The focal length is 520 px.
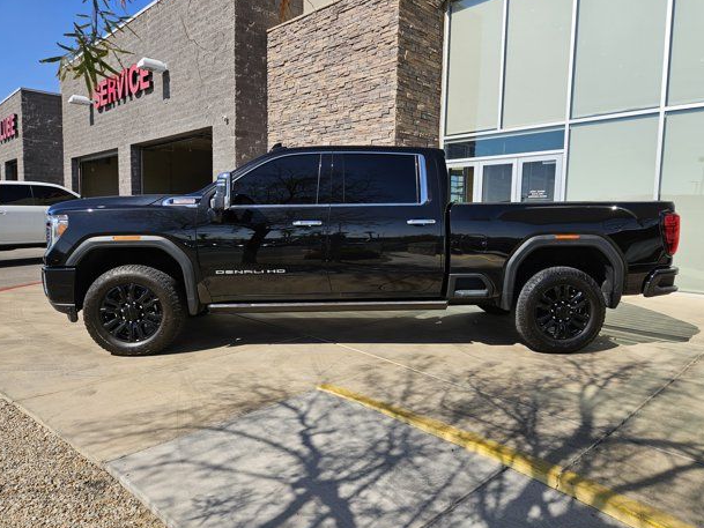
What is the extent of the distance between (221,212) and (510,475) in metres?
3.29

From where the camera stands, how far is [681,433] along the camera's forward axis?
3.36 metres

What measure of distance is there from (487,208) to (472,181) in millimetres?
6510

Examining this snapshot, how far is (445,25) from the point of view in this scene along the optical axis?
1170cm

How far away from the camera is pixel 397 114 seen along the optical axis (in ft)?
36.0

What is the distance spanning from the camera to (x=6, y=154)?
31.5m

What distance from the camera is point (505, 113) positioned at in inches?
422

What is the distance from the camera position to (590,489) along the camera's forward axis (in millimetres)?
2647

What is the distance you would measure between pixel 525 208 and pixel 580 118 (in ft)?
18.7

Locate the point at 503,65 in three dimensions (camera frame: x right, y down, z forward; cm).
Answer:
(311, -408, 1071)

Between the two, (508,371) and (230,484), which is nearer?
(230,484)

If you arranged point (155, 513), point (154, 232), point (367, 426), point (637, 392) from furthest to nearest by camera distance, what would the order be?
point (154, 232) > point (637, 392) > point (367, 426) > point (155, 513)

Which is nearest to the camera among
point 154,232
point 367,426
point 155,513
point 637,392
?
point 155,513

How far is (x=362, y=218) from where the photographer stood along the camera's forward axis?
4.99 metres

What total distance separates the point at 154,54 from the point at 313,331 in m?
14.6

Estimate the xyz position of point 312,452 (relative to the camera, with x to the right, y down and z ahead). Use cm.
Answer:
(-23, 110, 307)

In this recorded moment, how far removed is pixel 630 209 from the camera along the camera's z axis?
5.02m

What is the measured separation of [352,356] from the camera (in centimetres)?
500

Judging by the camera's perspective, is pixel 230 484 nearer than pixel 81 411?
Yes

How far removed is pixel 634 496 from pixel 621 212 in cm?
315

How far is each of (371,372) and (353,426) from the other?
1.13 meters

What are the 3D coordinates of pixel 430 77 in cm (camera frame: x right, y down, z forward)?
(173, -410, 1151)

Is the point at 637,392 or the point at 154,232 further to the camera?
the point at 154,232
